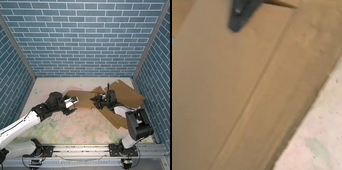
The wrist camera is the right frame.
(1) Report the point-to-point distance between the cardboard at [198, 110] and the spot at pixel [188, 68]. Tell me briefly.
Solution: roughly 5.3 centimeters
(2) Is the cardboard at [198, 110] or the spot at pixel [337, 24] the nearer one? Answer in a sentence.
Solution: It looks like the spot at pixel [337, 24] is nearer.
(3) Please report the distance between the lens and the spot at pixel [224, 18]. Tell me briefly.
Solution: Estimated at 22.0 centimeters.
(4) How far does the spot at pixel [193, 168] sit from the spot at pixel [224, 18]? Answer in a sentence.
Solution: They're about 13.0 centimeters apart.
